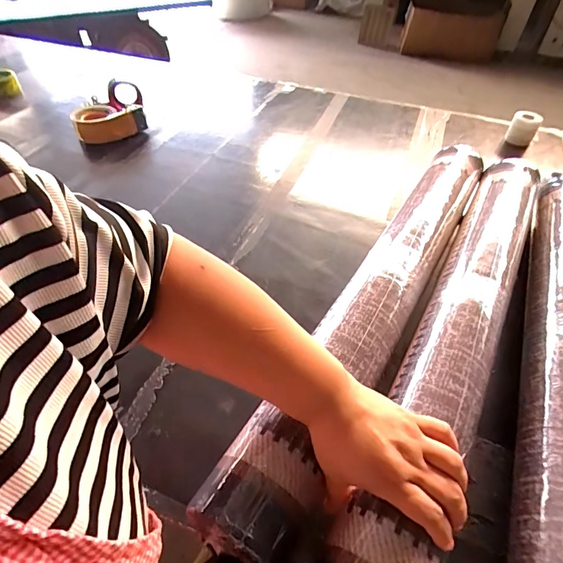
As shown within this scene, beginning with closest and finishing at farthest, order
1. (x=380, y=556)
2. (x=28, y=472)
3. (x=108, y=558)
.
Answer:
(x=28, y=472) → (x=108, y=558) → (x=380, y=556)

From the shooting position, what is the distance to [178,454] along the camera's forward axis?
0.459 meters

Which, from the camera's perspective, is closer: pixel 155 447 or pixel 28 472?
pixel 28 472

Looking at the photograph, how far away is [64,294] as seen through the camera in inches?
8.53

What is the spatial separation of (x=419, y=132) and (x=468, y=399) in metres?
0.846

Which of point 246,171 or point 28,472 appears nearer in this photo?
point 28,472

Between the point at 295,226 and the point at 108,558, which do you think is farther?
the point at 295,226

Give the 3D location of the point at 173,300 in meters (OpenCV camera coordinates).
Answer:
(-0.093, 0.016, 0.330)

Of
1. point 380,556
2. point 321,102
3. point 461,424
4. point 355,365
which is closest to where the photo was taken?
point 380,556

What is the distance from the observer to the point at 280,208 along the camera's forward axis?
2.562 feet

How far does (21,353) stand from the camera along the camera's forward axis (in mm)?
180

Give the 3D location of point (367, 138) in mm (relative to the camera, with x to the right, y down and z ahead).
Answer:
(224, -371, 1003)

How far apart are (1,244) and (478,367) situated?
448 millimetres

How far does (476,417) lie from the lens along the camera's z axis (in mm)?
403

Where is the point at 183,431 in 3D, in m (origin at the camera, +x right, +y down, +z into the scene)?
(-0.119, 0.184, 0.472)

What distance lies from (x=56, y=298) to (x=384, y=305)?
0.374m

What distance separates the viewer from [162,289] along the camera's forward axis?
326mm

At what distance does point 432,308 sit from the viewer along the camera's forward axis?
51.4 centimetres

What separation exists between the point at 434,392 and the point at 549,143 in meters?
0.973

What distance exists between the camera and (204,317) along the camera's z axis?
0.337 meters

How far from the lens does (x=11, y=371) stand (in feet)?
0.572

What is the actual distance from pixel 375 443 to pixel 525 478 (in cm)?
18.7
